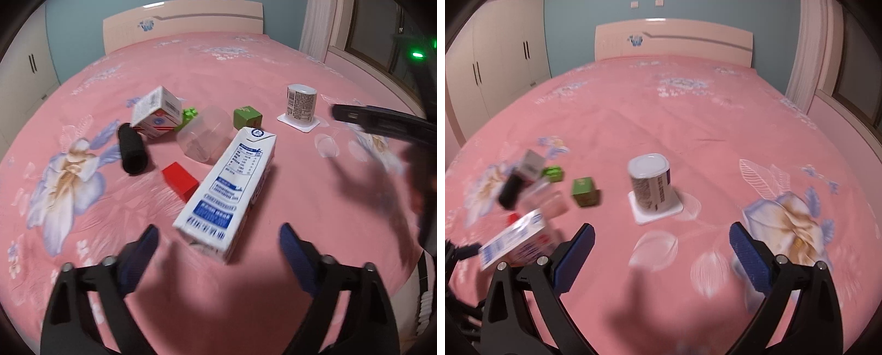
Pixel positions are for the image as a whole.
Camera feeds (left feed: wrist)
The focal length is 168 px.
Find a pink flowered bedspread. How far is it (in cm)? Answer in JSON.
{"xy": [246, 60], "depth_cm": 48.5}
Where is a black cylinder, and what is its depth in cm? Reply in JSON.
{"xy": [132, 151], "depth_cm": 16.7}
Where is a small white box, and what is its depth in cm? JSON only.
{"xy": [157, 113], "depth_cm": 17.8}
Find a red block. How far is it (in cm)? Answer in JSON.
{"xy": [180, 180], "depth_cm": 15.9}
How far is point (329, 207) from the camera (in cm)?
15.7
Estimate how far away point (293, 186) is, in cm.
17.4
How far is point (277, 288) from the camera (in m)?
0.112
